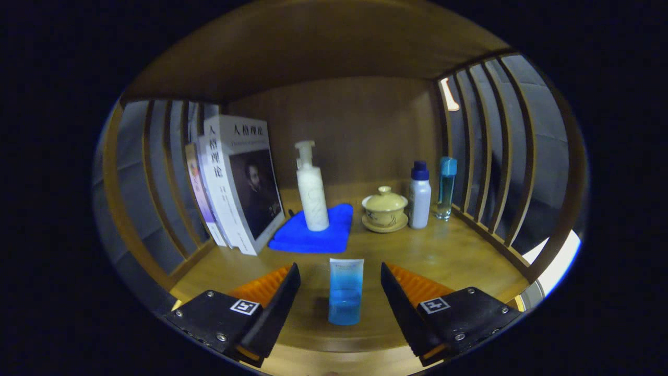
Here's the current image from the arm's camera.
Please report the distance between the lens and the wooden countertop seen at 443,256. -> 209 mm.
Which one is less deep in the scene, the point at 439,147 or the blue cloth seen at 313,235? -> The blue cloth seen at 313,235.
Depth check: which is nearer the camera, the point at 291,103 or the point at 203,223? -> The point at 203,223.
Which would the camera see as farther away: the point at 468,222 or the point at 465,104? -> The point at 468,222.
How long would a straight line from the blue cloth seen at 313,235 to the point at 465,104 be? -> 393 mm.
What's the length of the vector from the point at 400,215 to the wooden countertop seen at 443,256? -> 115 mm.
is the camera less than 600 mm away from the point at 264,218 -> Yes.
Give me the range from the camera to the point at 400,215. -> 290 mm.
